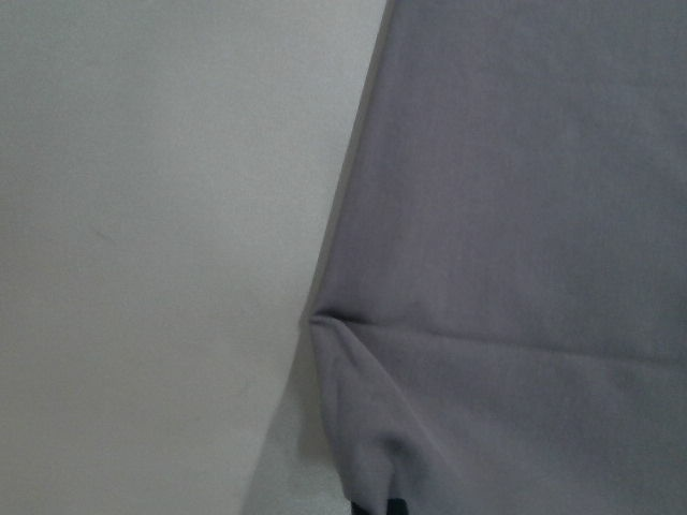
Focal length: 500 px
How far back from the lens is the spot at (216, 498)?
18.9 cm.
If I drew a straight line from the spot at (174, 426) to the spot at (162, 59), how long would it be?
14.3 cm.
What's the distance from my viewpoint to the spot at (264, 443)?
19.3 cm.
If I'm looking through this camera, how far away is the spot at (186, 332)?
19.2 cm.
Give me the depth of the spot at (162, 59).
19.7 cm.
